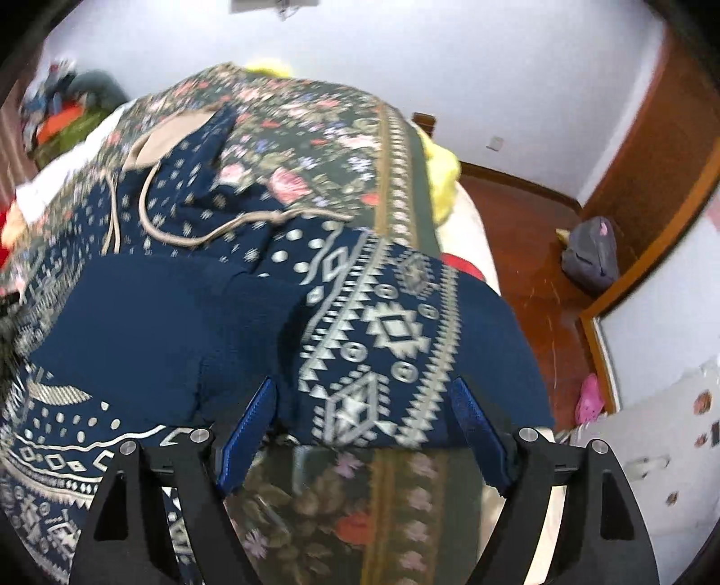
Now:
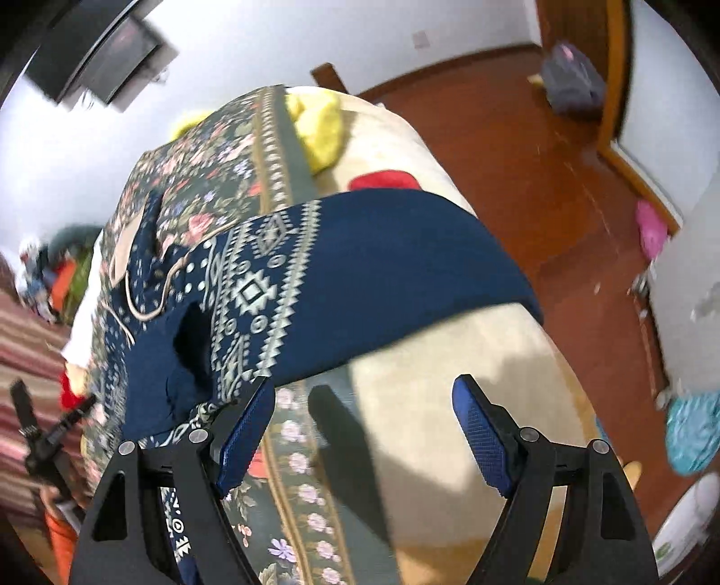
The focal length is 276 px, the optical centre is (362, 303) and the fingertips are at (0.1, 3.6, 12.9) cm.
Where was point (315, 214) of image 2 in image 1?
[453, 282]
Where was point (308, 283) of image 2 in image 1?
[461, 356]
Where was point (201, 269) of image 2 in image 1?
[309, 248]
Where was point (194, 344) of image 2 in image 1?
[292, 344]
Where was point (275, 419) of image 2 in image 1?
[402, 482]
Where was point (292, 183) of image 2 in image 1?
[417, 225]
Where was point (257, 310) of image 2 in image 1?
[403, 354]
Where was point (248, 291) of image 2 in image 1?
[391, 325]
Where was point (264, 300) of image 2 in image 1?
[414, 348]
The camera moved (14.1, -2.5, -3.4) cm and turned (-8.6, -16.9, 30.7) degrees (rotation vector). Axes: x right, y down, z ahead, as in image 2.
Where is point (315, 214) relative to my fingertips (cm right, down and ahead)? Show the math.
In image 1: (453, 282)
Lens distortion: small
Without the rotation = (453, 282) rotated by (8.6, 16.9, -30.7) degrees = (516, 158)
Shift in x = 516 - 315 = 201 px
Pixels from centre = 516 - 362 = 154 px
Depth = (focal length * move right - pixels from centre * move ahead) / shift = (276 * 14.1 - 154 * (-3.4)) / 201 = (3891.6 - (-523.6)) / 201 = 4415.2 / 201 = 22.0 cm
Right of the camera: about -3.9 cm
Down from the camera: about -7.4 cm
Offset = (right, down, depth) - fingertips = (-3.9, -7.4, 22.0) - (0.1, 3.6, 12.9) = (-4.0, -11.0, 9.1) cm
Between the fingers? no
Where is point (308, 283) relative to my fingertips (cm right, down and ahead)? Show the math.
In image 1: (461, 356)
Lens distortion: small
Without the rotation = (461, 356) rotated by (8.6, 16.9, -30.7) degrees = (568, 229)
Shift in x = 568 - 308 = 260 px
Pixels from centre = 568 - 362 = 206 px
Depth = (focal length * move right - pixels from centre * move ahead) / shift = (276 * 14.1 - 206 * (-3.4)) / 260 = (3891.6 - (-700.4)) / 260 = 4592 / 260 = 17.7 cm
Right of the camera = (x - centre x) * depth / focal length = (308 - 362) * 17.7 / 276 = -3.5 cm
Down from the camera = (y - centre y) * depth / focal length = (283 - 303) * 17.7 / 276 = -1.3 cm
Offset = (right, down, depth) - fingertips = (-3.5, -1.3, 17.7) - (0.1, 3.6, 12.9) = (-3.6, -4.9, 4.8) cm
Between the fingers? no
